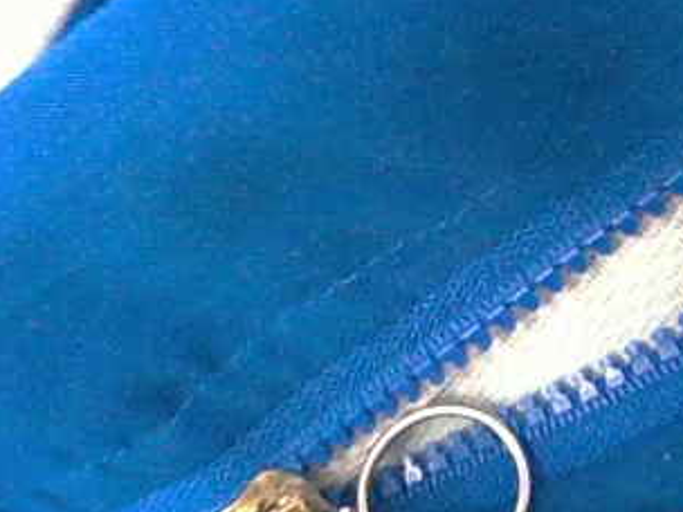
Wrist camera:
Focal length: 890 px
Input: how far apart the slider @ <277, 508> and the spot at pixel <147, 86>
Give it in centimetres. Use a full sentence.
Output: Taking depth into account, the slider @ <277, 508> and the spot at pixel <147, 86> are 5cm apart.
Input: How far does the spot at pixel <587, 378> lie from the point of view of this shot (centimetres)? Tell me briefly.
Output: The depth at the spot at pixel <587, 378> is 9cm.
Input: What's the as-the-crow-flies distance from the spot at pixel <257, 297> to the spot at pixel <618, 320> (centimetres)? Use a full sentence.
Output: The straight-line distance between the spot at pixel <257, 297> and the spot at pixel <618, 320> is 4cm.
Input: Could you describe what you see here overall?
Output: This is a close-up of blue fabric with a line of stitching and a partly open blue zip running diagonally across it. Pale material shows through the gap between the teeth. At the bottom there is a brownish metal slider with a silvery ring next to it.
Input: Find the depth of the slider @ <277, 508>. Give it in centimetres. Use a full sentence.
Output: Relative to the camera, the slider @ <277, 508> sits at a depth of 10cm.
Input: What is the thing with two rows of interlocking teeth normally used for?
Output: Fastening and opening fabric items
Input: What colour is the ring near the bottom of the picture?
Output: The ring is silver.
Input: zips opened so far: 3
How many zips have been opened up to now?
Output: So far, 3 zips have been opened.
